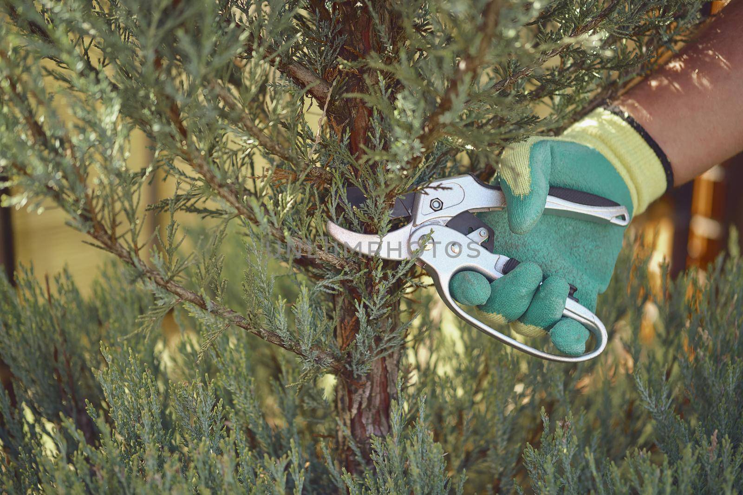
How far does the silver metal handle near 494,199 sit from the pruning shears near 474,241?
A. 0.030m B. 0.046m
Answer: A
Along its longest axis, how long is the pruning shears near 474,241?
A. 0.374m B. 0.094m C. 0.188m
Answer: C
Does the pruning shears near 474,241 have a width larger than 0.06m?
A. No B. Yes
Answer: B
